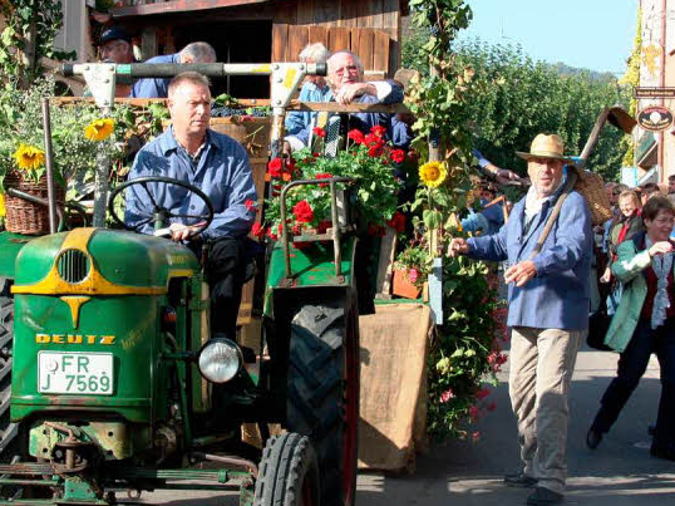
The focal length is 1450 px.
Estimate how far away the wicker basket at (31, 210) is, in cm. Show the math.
Opposite edges: (5, 202), (64, 202)
Physical size: about 25.1 cm
Apparent size = 64 - 5 = 59 px
Distance from the camera = focal length * physical size / apparent size = 1450 * 25.1 / 59 = 616.9 cm
